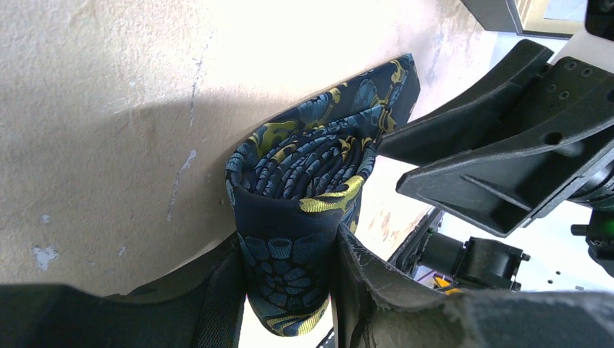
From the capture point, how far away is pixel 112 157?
0.328 feet

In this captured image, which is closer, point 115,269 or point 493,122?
point 115,269

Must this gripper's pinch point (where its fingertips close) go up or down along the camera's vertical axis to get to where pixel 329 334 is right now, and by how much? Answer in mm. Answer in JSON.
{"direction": "down", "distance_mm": 142}

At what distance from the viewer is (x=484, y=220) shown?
0.632 ft

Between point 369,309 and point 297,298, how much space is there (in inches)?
2.57

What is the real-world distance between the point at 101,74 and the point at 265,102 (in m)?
0.070

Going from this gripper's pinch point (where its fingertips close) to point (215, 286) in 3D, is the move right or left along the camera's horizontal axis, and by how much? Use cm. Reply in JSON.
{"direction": "left", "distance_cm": 1.9}

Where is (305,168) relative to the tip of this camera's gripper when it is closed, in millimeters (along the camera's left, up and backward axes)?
(-5, 29, -1)

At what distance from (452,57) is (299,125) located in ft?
0.988

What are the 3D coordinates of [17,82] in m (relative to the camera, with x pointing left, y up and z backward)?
(0.073, 0.023, -0.077)

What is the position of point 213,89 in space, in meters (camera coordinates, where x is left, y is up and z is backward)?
(0.039, 0.034, -0.122)

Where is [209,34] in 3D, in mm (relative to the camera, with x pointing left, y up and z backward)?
(37, 52, -113)

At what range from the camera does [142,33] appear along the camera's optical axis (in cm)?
9.5

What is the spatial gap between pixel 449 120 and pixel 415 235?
0.345 m

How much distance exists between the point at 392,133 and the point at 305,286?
0.119 meters

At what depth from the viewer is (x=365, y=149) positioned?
0.172 metres

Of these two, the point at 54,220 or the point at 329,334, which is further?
the point at 329,334

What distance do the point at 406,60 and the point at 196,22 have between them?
0.188 meters

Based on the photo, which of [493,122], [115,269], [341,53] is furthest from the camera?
[493,122]

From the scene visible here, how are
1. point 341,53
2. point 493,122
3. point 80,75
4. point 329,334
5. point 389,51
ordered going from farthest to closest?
point 329,334
point 389,51
point 493,122
point 341,53
point 80,75

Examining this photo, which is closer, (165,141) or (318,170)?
(165,141)

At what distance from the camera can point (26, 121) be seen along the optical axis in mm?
80

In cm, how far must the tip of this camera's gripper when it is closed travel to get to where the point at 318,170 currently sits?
3.1

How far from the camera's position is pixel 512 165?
174mm

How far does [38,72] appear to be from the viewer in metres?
0.079

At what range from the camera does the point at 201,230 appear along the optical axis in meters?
0.140
